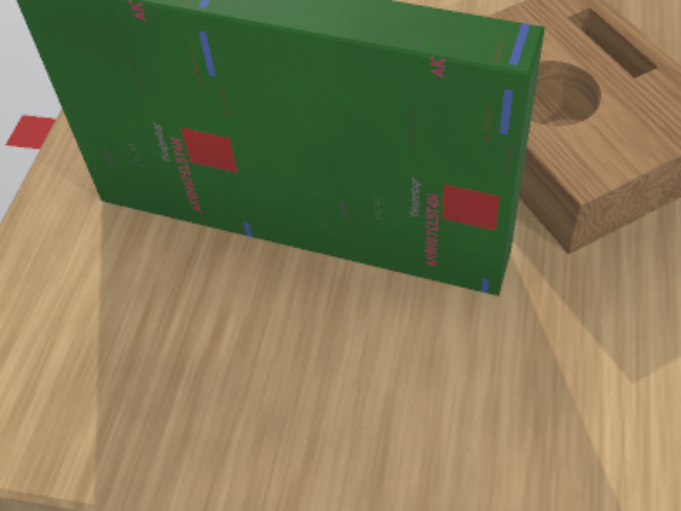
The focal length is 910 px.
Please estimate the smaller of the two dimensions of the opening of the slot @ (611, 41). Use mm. 12 mm
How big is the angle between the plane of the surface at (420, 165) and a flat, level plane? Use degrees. 90°
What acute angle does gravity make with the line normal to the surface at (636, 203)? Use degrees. 90°
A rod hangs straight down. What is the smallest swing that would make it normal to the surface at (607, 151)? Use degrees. 0°
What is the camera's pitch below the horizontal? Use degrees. 54°
